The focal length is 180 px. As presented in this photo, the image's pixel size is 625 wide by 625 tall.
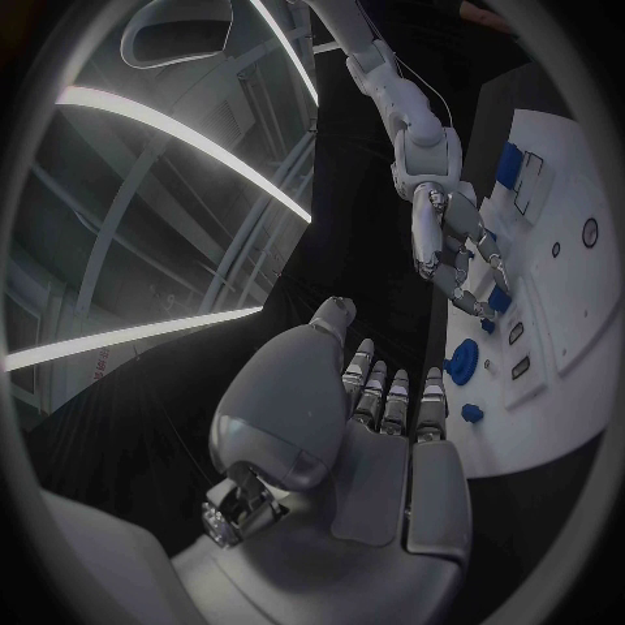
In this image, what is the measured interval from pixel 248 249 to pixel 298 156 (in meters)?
1.51

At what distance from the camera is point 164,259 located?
162.2 cm

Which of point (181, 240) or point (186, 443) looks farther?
point (181, 240)

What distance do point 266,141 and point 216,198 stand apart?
1.09m

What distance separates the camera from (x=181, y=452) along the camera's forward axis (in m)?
0.43

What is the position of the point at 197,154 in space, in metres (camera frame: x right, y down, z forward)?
(-1.429, -1.544, 1.548)

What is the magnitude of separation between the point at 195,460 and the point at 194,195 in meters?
2.26

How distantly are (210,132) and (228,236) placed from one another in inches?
46.58

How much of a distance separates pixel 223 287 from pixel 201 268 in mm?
365

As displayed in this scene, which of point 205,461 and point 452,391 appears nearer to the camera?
point 452,391

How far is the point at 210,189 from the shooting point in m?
1.86

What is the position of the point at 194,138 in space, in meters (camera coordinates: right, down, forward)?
(-0.907, -1.054, 0.908)

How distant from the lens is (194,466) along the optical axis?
0.41 metres

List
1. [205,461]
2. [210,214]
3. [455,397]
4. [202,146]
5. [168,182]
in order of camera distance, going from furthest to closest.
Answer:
[210,214]
[168,182]
[202,146]
[205,461]
[455,397]

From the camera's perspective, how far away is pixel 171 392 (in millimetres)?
567

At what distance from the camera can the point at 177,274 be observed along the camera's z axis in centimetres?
180.9

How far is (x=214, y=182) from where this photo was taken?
1.88 meters

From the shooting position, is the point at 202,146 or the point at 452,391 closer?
the point at 452,391

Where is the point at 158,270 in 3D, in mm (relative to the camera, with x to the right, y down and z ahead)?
(-1852, -411, 1598)

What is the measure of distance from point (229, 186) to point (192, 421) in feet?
8.06

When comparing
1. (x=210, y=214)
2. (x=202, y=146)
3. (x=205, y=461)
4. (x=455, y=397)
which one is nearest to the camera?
(x=455, y=397)

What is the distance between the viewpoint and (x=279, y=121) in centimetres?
224.7

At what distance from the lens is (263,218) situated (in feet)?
7.86
